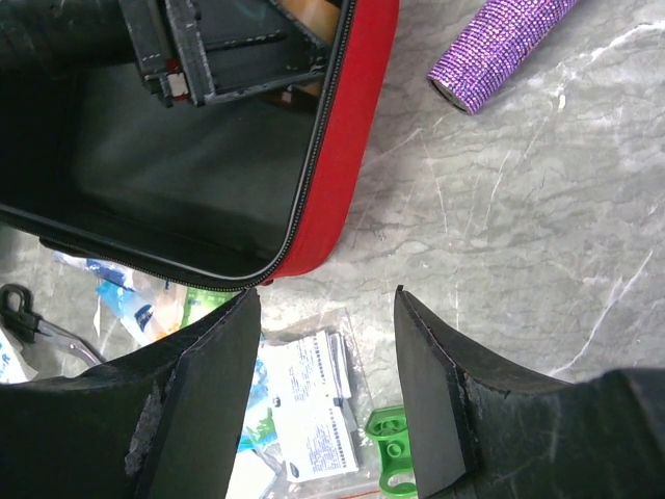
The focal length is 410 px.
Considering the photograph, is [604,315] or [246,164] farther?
[246,164]

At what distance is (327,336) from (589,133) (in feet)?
0.663

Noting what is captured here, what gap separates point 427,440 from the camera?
0.088 metres

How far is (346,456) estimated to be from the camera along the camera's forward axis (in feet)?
0.881

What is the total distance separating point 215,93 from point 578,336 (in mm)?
240

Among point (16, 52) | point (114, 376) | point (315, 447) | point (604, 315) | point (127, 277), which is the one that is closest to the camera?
point (114, 376)

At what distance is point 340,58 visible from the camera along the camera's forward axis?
18.7cm

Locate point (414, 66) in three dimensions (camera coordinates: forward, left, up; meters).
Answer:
(0.262, -0.047, 0.117)

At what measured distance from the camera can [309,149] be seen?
193 mm

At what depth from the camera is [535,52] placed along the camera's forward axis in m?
0.242

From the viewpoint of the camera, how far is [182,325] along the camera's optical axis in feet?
0.974

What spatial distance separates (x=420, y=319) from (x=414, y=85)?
0.648ft

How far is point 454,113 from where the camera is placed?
256 millimetres

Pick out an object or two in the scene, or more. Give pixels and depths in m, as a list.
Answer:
- purple roll [499,47]: 0.217 m

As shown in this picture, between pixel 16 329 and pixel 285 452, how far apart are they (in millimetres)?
270

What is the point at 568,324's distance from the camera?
0.790 ft

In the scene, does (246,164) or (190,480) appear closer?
(190,480)

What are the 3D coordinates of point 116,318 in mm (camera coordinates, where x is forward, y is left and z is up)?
(330, 182, -58)
